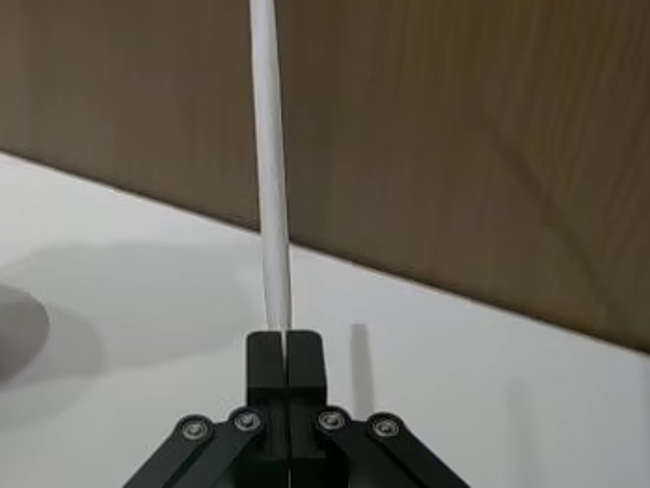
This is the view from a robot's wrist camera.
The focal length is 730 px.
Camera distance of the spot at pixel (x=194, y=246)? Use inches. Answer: Approximately 15.6 inches.
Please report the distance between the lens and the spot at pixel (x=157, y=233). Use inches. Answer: Approximately 15.9 inches.
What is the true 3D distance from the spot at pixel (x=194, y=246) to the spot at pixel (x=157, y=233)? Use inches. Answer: Approximately 1.0 inches.
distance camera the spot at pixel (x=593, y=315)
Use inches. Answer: Approximately 16.5 inches.
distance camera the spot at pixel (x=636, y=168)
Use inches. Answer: Approximately 14.5 inches.
